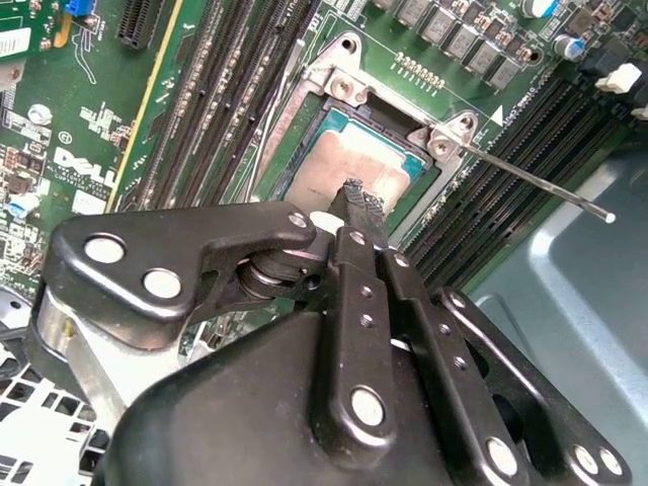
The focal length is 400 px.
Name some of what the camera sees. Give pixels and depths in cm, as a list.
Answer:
- cpu [329, 167]: 16.3 cm

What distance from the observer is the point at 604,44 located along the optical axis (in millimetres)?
142

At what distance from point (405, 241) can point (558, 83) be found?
0.09 meters

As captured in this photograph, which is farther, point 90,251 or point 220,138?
point 220,138

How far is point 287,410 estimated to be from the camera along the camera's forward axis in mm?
61

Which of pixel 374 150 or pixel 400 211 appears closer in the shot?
pixel 374 150

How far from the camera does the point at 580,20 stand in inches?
5.53

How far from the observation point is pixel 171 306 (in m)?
0.07

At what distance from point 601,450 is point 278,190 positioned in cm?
14.1

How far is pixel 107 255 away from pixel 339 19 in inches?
4.58

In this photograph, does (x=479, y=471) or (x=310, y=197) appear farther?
(x=310, y=197)

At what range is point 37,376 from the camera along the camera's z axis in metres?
0.24

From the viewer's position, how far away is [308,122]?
0.16 metres

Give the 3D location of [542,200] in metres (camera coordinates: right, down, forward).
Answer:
(0.097, -0.018, 0.176)

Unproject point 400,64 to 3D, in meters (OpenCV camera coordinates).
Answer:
(0.029, -0.066, 0.149)

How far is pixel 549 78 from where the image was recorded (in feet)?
0.50

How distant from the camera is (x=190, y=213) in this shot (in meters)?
0.09

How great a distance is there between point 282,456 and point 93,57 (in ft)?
0.51
